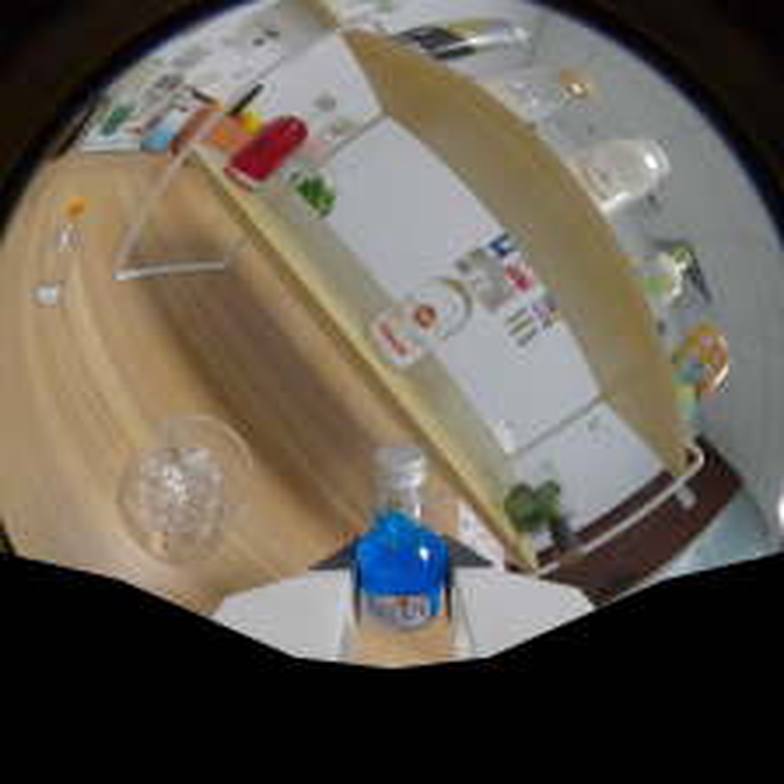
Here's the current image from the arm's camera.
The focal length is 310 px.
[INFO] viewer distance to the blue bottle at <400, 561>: 0.09 m
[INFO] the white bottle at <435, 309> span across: 0.03 m
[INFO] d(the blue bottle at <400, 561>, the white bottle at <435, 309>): 0.14 m
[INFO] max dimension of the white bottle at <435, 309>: 0.06 m
